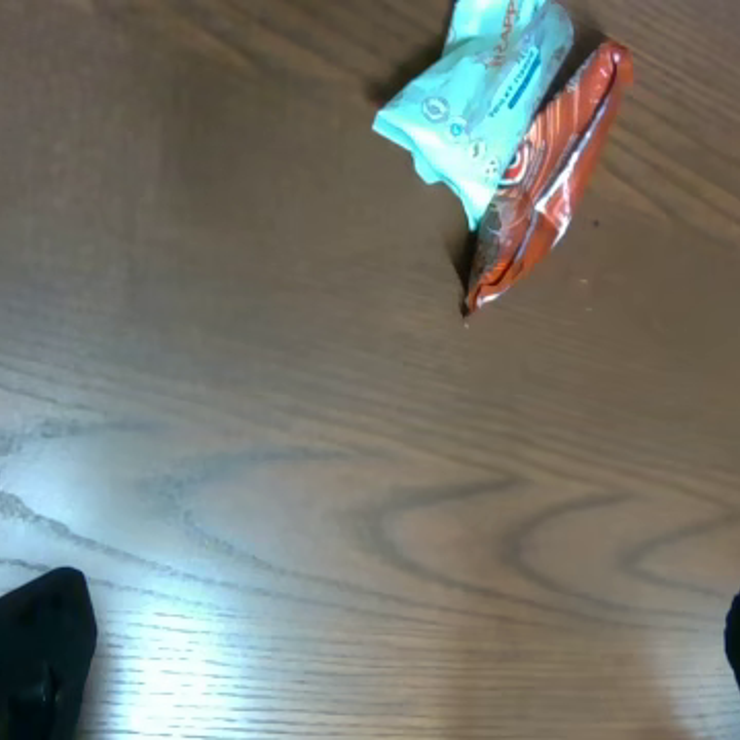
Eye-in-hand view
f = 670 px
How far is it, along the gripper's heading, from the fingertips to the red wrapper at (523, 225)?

The red wrapper at (523, 225): 29.2 cm.

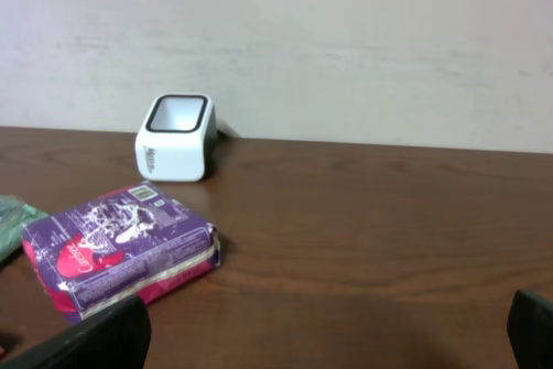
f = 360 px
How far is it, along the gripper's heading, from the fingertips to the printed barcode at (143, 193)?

The printed barcode at (143, 193): 24.7 cm.

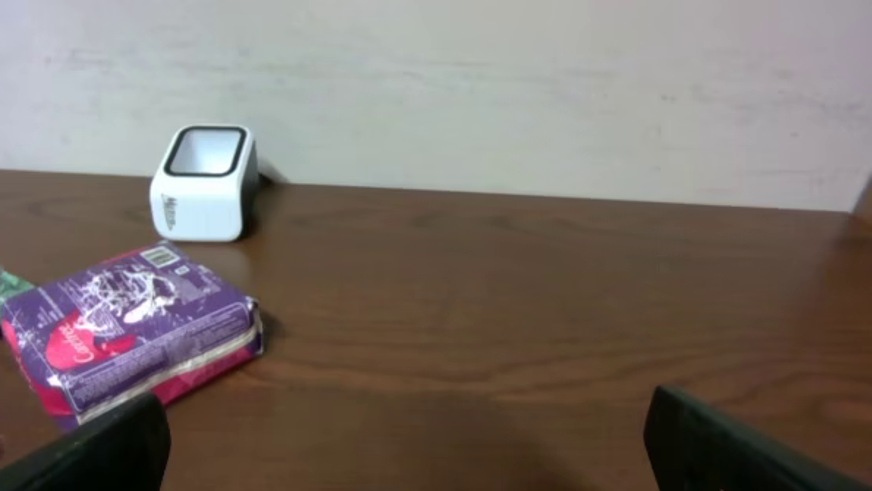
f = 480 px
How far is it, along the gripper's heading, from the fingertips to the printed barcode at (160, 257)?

The printed barcode at (160, 257): 24.7 cm.

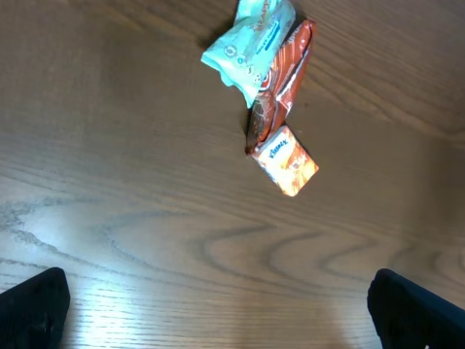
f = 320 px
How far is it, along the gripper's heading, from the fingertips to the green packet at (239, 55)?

The green packet at (239, 55): 28.2 cm.

